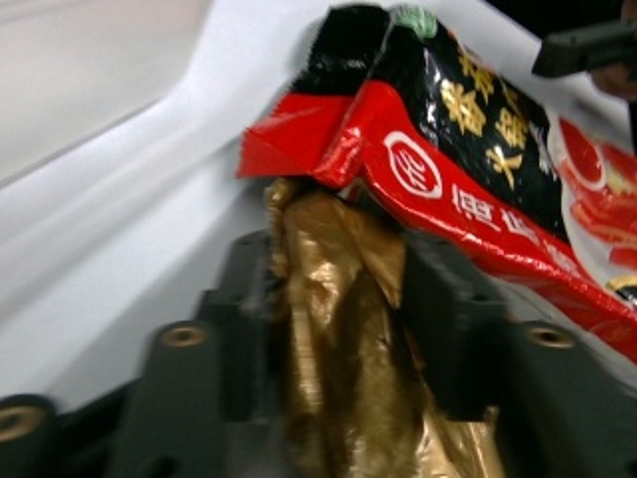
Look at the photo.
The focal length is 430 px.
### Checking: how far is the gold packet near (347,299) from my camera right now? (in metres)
0.088 m

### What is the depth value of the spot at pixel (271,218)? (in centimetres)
10.5 cm

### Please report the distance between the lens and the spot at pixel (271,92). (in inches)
7.0 in

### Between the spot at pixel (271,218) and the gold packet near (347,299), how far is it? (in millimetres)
30 mm

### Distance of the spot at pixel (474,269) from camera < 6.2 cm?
no

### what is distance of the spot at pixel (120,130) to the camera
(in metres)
0.132 m

